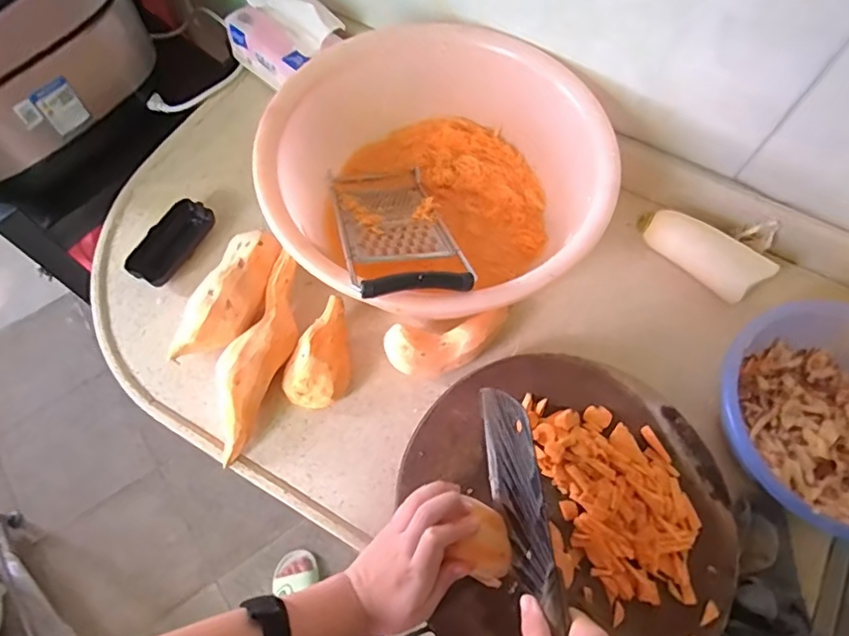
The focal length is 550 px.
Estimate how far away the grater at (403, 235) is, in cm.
57.9
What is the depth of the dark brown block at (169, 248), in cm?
63.7
